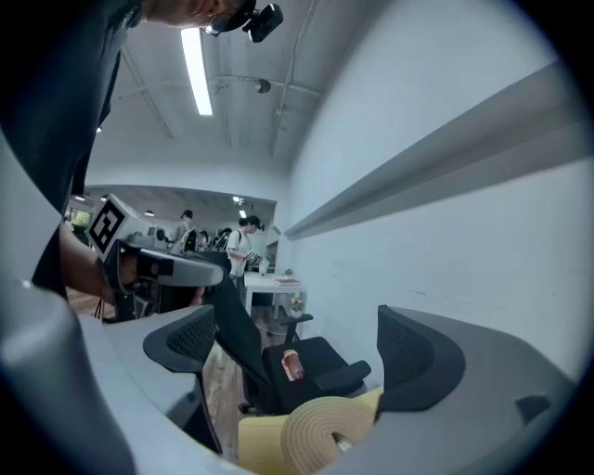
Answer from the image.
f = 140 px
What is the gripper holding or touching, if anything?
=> The gripper seems to be touching or holding a round, beige object with concentric rings.
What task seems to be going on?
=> Handling a round, ringed object
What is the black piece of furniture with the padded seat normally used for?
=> Sitting on
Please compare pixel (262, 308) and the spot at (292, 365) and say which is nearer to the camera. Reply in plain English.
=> It looks like the spot at (292, 365) is nearer.
